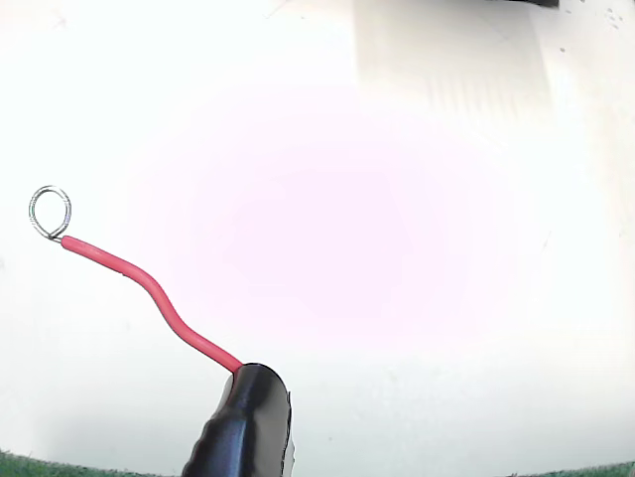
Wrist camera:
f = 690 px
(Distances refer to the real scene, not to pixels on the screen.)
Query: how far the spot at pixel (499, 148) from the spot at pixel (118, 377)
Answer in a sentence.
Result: The spot at pixel (499, 148) and the spot at pixel (118, 377) sit about 176 mm from each other.
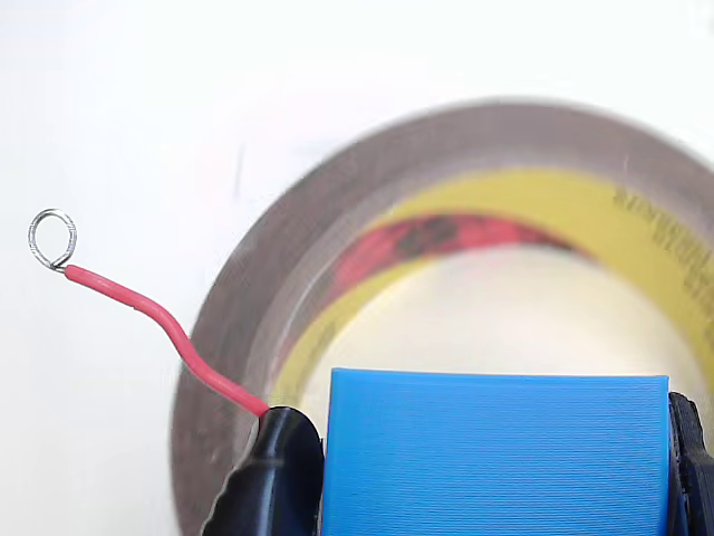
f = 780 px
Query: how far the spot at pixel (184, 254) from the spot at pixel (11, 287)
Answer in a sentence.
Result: The spot at pixel (184, 254) and the spot at pixel (11, 287) sit about 72 mm from each other.
